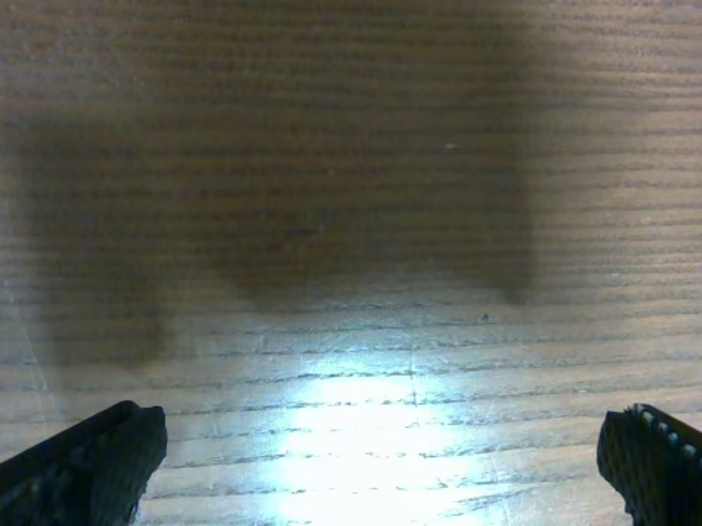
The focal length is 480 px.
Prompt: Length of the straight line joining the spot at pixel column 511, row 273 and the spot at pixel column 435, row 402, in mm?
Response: approx. 40 millimeters

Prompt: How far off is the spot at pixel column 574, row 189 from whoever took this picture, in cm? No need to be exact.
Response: approx. 12 centimeters

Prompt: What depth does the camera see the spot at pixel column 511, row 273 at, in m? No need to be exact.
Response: approx. 0.12 meters

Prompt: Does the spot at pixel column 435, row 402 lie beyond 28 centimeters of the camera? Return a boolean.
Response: false

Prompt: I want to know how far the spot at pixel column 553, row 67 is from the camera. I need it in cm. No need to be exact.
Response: approx. 11 centimeters

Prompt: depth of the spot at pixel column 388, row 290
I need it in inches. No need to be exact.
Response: approx. 5 inches

